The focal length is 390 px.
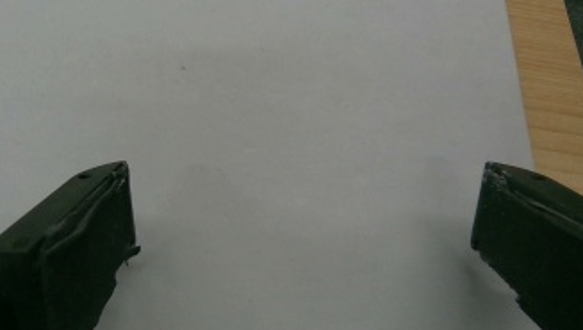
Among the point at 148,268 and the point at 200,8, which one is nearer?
the point at 148,268

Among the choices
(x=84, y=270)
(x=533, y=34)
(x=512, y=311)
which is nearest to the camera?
(x=84, y=270)

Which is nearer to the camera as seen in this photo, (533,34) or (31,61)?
(31,61)

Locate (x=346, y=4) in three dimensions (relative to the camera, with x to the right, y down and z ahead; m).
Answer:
(0.021, -0.063, 0.151)

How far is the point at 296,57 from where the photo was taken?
0.138 meters

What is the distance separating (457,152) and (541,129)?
0.160 ft

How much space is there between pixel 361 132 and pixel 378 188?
0.019 meters

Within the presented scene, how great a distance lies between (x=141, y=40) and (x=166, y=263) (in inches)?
3.24

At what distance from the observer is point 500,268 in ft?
0.275

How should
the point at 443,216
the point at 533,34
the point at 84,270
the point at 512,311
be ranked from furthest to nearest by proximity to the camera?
the point at 533,34, the point at 443,216, the point at 512,311, the point at 84,270

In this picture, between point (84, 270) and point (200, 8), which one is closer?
point (84, 270)

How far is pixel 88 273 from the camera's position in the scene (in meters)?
0.069

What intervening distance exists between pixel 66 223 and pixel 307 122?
0.081 meters

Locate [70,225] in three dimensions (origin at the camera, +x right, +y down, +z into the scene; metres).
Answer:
(-0.038, 0.010, 0.064)

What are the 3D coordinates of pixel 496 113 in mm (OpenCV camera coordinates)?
(69, -18, 134)

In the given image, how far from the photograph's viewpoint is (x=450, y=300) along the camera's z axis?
4.23 inches

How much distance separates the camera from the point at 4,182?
4.37 inches

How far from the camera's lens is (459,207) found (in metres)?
0.119

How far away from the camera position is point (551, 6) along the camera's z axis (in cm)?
18.4

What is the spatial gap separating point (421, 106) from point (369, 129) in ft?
0.068

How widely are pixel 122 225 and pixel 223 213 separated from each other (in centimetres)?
3.4

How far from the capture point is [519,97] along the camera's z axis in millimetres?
138

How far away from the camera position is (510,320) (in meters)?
0.095
